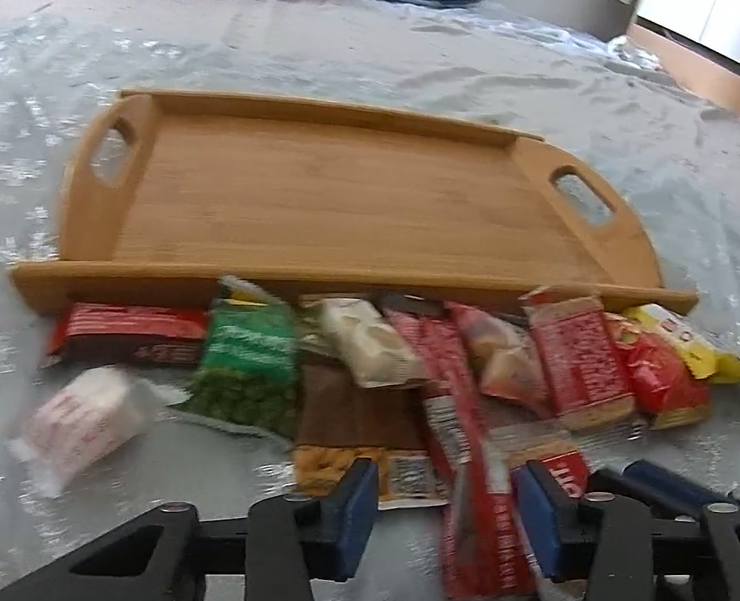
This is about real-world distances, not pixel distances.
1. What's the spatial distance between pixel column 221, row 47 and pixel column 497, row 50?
21.9 inches.
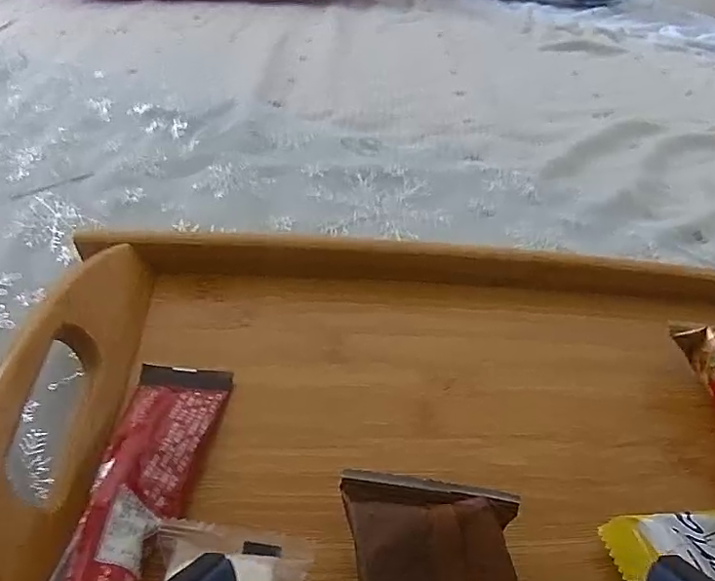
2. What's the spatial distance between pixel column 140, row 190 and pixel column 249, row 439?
8.7 inches.
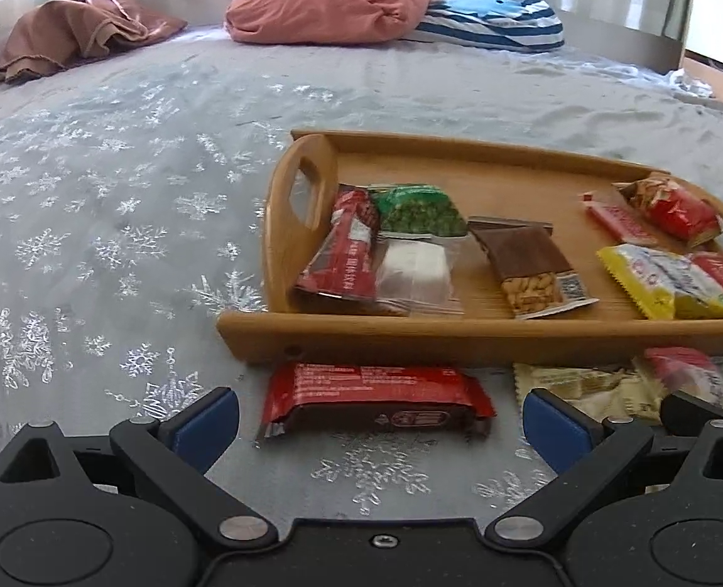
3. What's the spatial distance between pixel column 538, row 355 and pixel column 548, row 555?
6.0 inches.
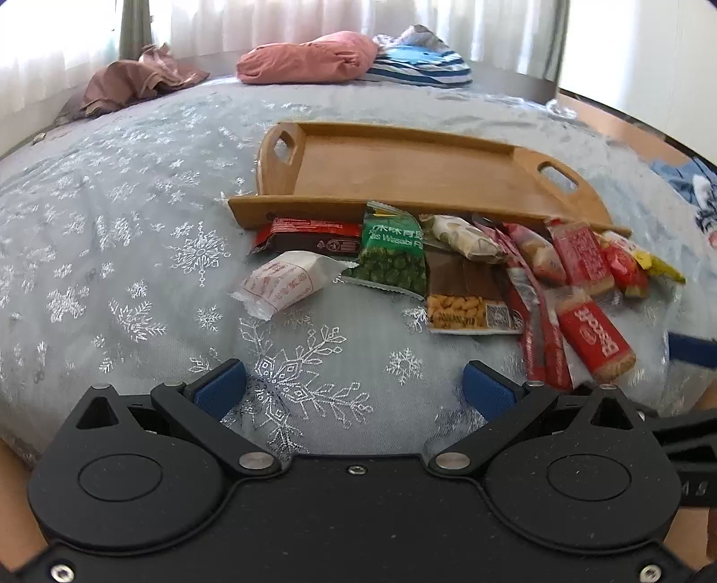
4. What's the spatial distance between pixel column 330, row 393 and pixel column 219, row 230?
6.0 inches.
